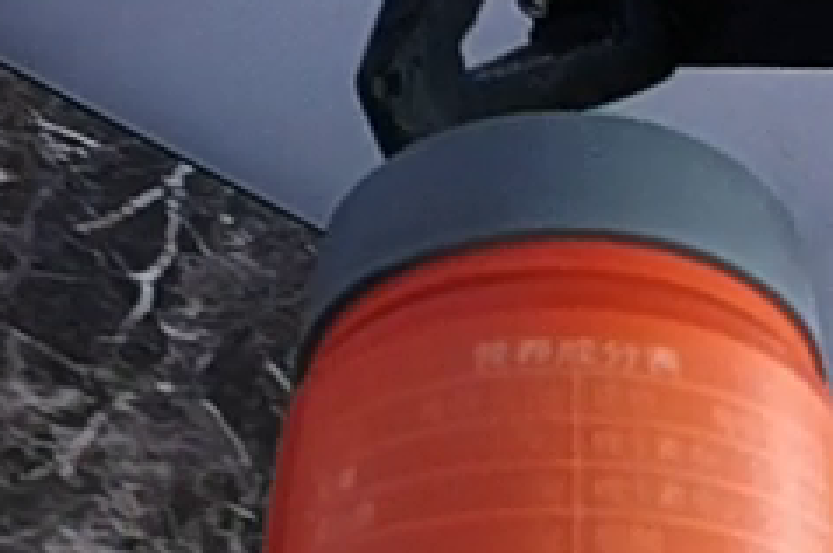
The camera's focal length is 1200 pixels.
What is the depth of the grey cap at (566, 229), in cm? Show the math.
True span ≈ 4.1 cm
Opposite edges: (331, 228), (796, 231)
Span in the image = √((796 - 331)² + (231 - 228)²) = 465 px
Depth = focal length × true span / span in the image = 1200 × 4.1 / 465 = 10.6 cm
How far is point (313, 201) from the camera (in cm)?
79.0
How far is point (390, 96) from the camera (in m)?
0.144
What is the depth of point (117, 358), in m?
0.541
